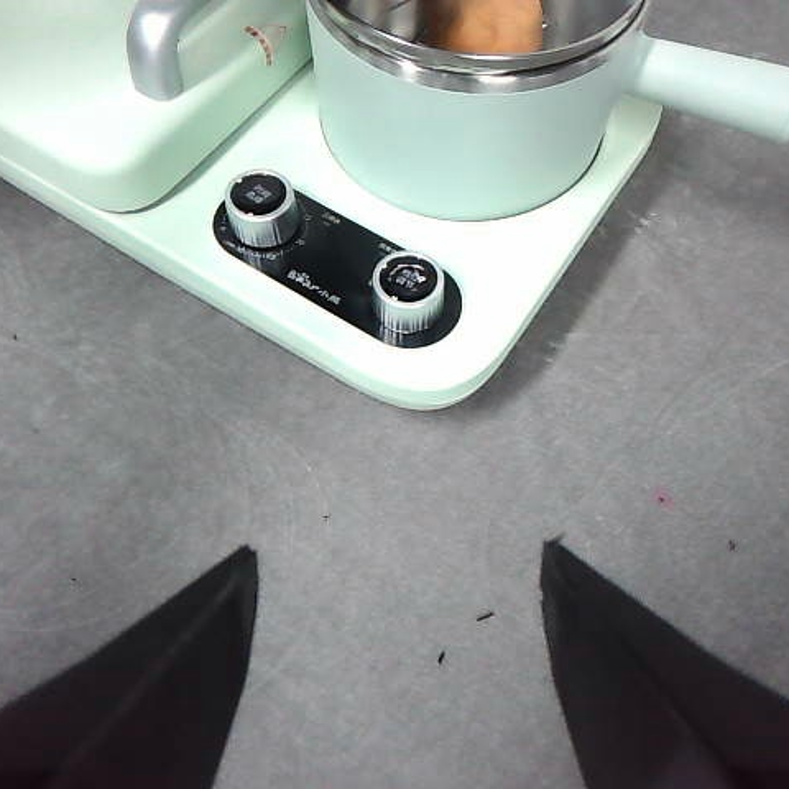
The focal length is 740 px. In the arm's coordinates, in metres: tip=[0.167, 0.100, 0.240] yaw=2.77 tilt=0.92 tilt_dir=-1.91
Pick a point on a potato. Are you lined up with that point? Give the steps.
Potato: at (475, 25)
Spot straight below the gripper: (414, 738)
Offset right in the picture ≈ 0.030 m
Offset up in the picture ≈ 0.271 m
Picture right, in the arm's axes = (cos(yaw), sin(yaw)) = (cos(2.77), sin(2.77)) = (-0.932, 0.363)
Picture up, in the arm's axes = (-sin(yaw), cos(yaw)) = (-0.363, -0.932)
Move = offset right * picture right + offset up * picture up = 0.030 * (-0.932, 0.363) + 0.271 * (-0.363, -0.932) = (-0.126, -0.242) m
Goal = tip + move = (0.167, 0.100) + (-0.126, -0.242) = (0.041, -0.142) m
Length of the move = sqrt((-0.126)^2 + (-0.242)^2) = 0.273 m
Lined up (within 0.02 m)? 0.273 >= 0.02, so no
